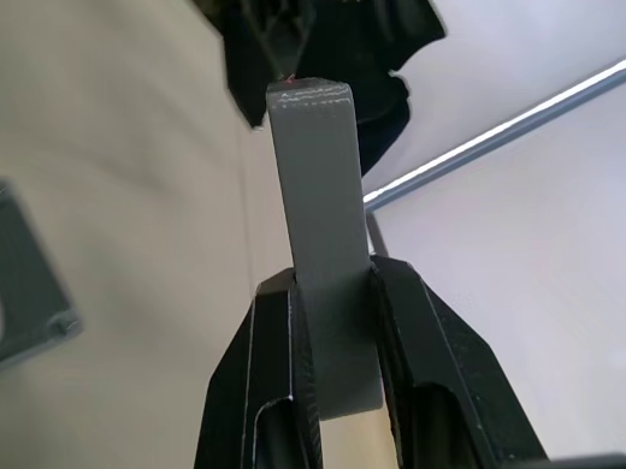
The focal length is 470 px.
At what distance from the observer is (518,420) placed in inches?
2.38

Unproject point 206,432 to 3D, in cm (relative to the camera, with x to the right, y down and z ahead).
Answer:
(-1.5, 2.7, 6.2)

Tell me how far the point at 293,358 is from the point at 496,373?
0.095 feet

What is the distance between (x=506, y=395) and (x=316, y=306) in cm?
4.2

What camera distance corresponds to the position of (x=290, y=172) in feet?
0.302

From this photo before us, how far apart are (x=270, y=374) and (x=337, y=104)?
0.170ft

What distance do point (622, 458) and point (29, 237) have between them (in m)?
0.190

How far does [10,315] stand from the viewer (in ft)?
0.588

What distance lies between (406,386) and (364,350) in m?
0.034

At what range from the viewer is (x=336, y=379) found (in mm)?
99

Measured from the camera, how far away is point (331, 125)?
0.299ft

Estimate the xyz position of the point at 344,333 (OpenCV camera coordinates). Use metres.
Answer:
(0.007, 0.021, 0.097)

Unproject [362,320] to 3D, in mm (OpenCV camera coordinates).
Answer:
(10, 18, 97)

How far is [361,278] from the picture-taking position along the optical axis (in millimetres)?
95

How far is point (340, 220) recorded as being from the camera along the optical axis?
0.308 feet

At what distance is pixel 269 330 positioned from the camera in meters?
0.078

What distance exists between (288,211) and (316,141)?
1.5 cm

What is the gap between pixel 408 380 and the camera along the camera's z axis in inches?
2.52
